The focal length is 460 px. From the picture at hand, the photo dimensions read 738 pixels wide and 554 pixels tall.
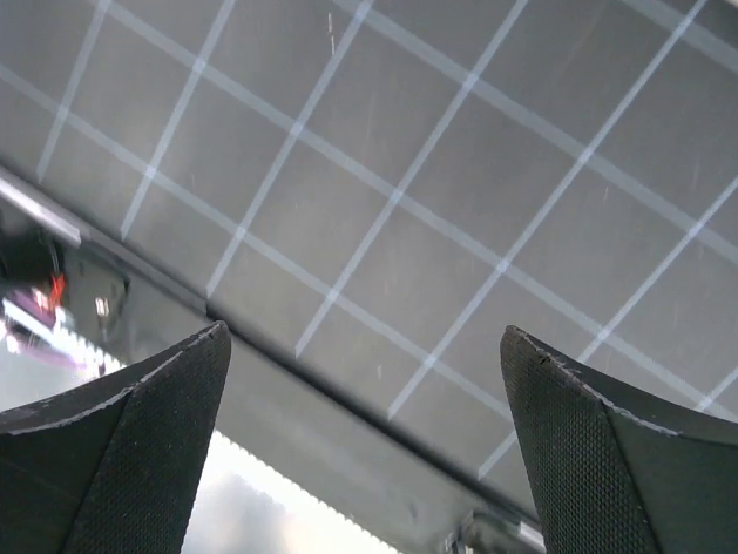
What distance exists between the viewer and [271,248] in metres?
0.43

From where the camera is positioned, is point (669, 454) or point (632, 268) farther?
point (632, 268)

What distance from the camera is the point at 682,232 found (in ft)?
1.18

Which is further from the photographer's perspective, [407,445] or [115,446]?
[407,445]

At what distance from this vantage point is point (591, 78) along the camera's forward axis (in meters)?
0.35

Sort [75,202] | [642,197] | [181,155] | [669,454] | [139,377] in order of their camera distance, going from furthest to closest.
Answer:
1. [75,202]
2. [181,155]
3. [642,197]
4. [139,377]
5. [669,454]

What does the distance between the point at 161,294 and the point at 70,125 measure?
7.19 inches

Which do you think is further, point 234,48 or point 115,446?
point 234,48

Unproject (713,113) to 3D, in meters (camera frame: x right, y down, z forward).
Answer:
(0.258, -0.123, 0.339)

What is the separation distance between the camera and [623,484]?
0.08 metres

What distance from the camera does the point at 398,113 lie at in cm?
38.2

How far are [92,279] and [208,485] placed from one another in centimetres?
25.1

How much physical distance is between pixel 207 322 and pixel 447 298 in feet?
0.78

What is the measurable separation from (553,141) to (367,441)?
321 millimetres

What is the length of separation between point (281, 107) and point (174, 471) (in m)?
0.35

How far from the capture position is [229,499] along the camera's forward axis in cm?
49.9

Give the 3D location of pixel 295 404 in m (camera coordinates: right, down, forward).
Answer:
(-0.074, 0.127, 0.458)

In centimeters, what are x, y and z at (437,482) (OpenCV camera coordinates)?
(6.7, 20.2, 44.8)

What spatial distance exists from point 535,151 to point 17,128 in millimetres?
492

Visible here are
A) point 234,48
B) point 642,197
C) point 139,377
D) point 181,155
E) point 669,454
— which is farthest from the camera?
point 181,155

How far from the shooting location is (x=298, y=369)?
453 mm

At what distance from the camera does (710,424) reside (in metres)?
0.07

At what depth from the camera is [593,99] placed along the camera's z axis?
35.2 cm
